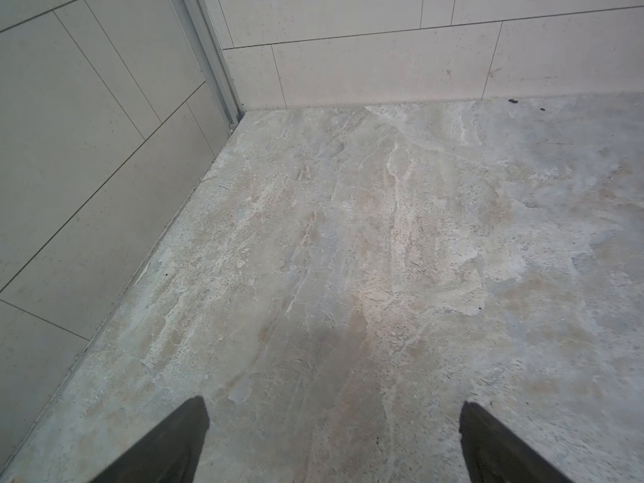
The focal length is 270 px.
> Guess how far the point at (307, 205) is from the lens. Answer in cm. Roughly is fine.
It's roughly 29 cm from the lens.
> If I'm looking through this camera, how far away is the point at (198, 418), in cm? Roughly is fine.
The camera is 9 cm from the point at (198, 418).
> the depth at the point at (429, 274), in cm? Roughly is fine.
22 cm, roughly.
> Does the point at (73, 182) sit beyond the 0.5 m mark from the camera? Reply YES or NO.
NO
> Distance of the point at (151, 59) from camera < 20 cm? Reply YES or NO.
NO
